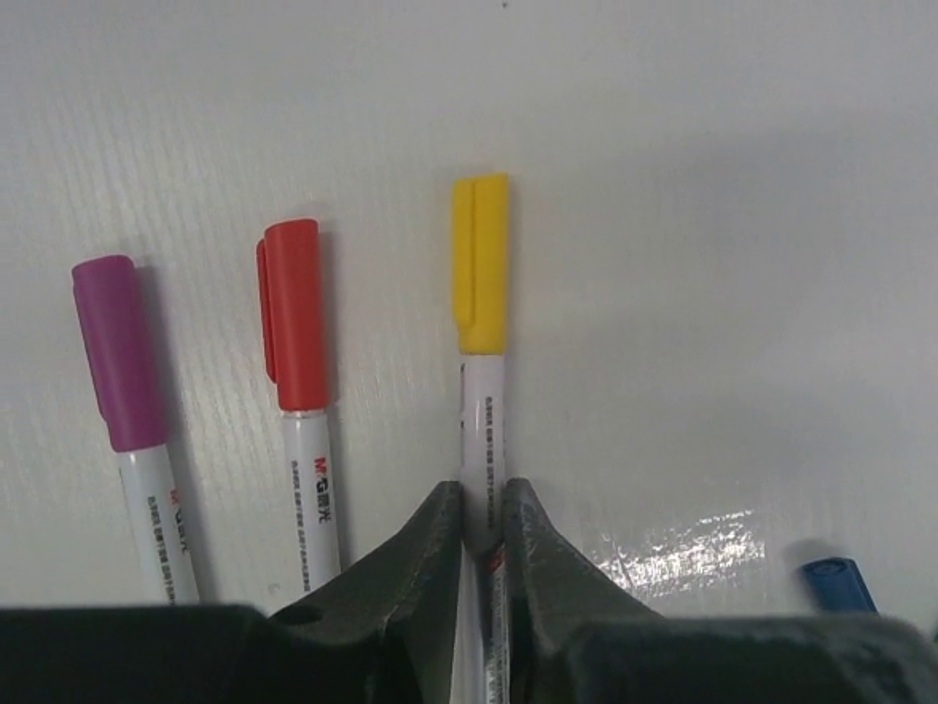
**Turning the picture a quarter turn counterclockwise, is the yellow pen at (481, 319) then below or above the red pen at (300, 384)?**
above

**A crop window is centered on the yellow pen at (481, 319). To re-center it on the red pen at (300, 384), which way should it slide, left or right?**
left

